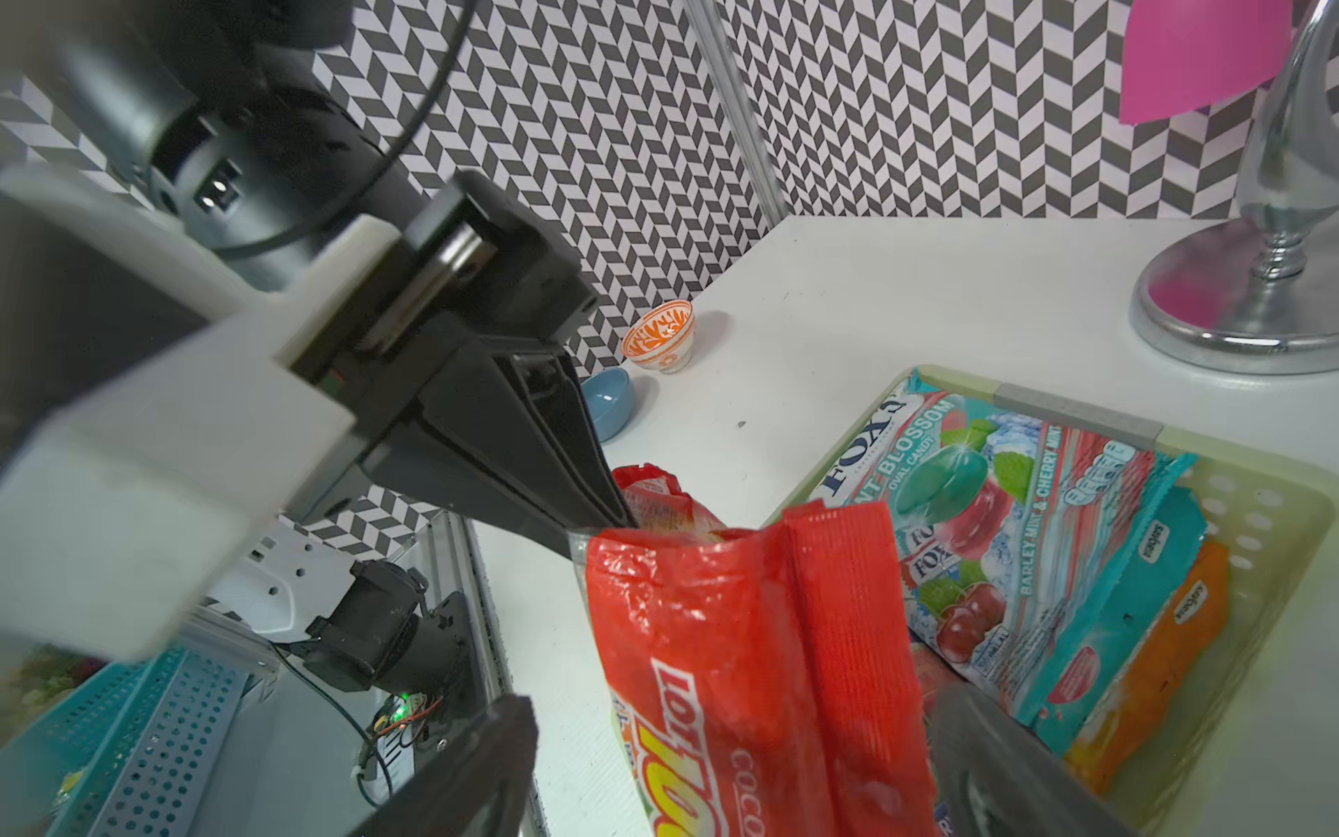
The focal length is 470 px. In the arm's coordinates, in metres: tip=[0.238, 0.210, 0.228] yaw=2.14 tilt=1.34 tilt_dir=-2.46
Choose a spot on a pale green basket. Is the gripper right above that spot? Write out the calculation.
Pale green basket: pixel (1248, 475)
Going straight down, the gripper lands at: (763, 746)
Error right in the picture ≈ 0.188 m
Error up in the picture ≈ 0.101 m
Picture right, in the arm's axes = (cos(yaw), sin(yaw)) = (cos(2.14), sin(2.14)) = (-0.539, 0.842)
Picture up, in the arm's axes = (-sin(yaw), cos(yaw)) = (-0.842, -0.539)
Move = error right × picture right + error up × picture up = 0.188 × (-0.539, 0.842) + 0.101 × (-0.842, -0.539) = (-0.186, 0.104) m
Target = tip + move = (0.238, 0.210) + (-0.186, 0.104) = (0.052, 0.314) m
Length of the move = √((-0.186)² + 0.104²) = 0.213 m
Lined up (within 0.02 m)? 0.213 ≥ 0.02, so no
